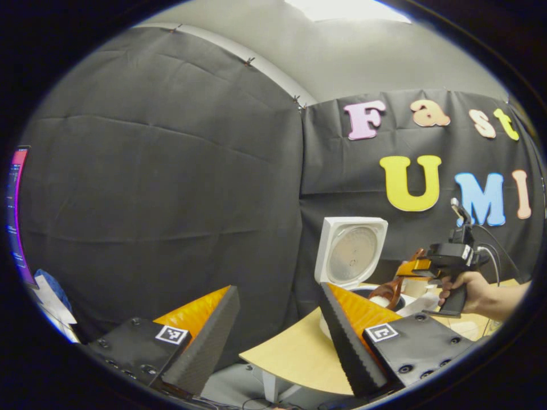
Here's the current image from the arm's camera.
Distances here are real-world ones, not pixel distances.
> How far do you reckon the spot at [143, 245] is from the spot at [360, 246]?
roughly 69.9 centimetres
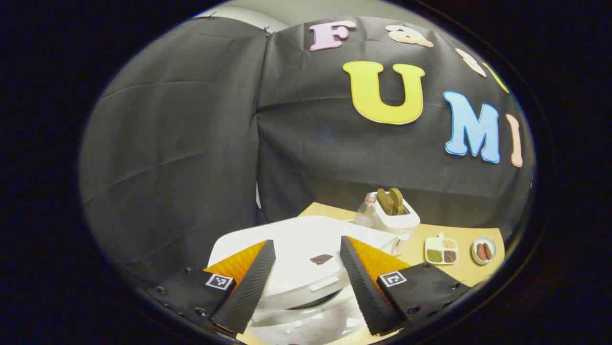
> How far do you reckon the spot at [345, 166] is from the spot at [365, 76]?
roughly 38.9 centimetres
